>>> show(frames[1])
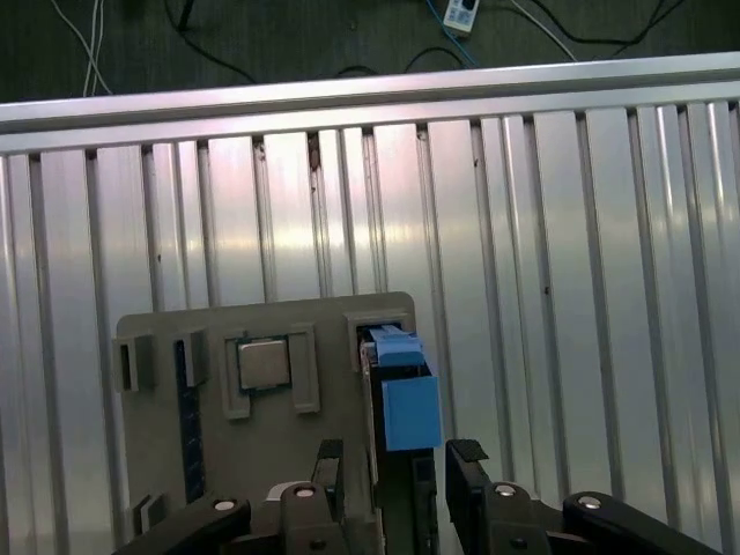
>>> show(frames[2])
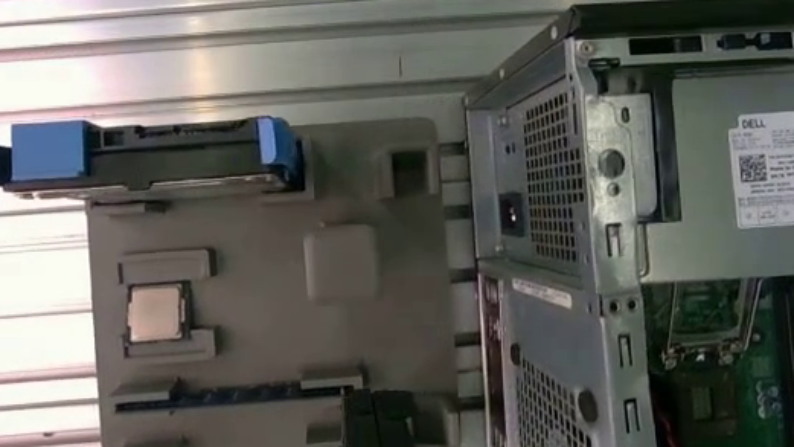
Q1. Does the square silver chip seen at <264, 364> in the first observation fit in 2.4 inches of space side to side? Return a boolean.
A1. true

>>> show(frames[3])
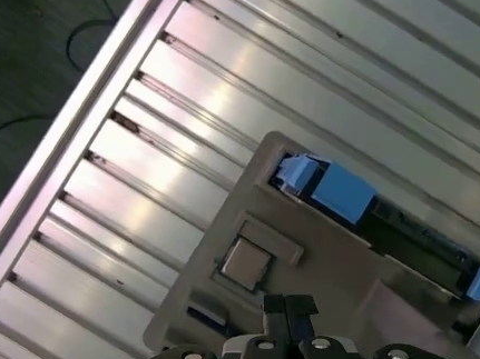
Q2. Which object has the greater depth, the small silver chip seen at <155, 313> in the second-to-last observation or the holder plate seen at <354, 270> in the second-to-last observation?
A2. the small silver chip

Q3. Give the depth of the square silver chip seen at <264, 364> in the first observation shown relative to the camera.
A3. about 12 inches

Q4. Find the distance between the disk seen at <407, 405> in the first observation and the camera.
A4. about 7 inches

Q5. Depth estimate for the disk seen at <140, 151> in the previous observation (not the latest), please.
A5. about 9 inches

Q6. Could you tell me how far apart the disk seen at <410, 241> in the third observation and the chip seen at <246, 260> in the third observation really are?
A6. about 7 inches

